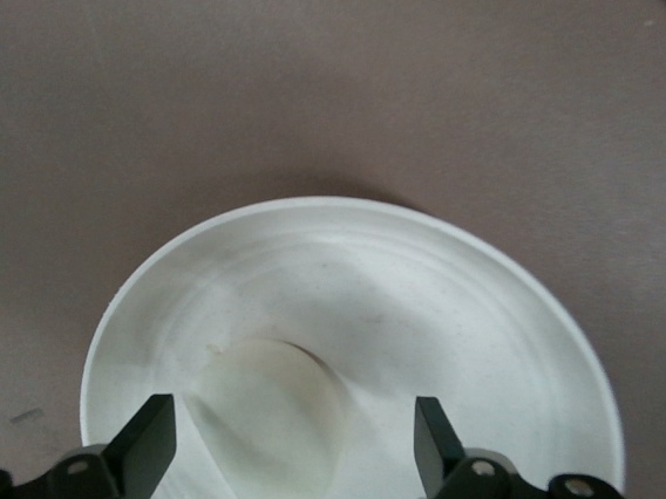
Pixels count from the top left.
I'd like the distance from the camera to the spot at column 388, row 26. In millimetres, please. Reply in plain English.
Along the camera's viewing axis, the spot at column 388, row 26 is 153 mm out.
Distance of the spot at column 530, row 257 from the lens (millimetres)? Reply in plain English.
In this image, the depth of the spot at column 530, row 257 is roughly 162 mm.
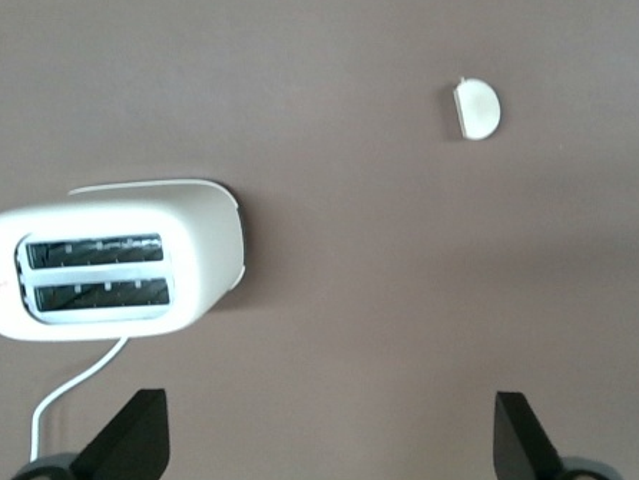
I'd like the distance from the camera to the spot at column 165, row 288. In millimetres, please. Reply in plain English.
Along the camera's viewing axis, the spot at column 165, row 288 is 578 mm out.
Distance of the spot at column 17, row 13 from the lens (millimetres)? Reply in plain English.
In this image, the depth of the spot at column 17, row 13 is roughly 647 mm.
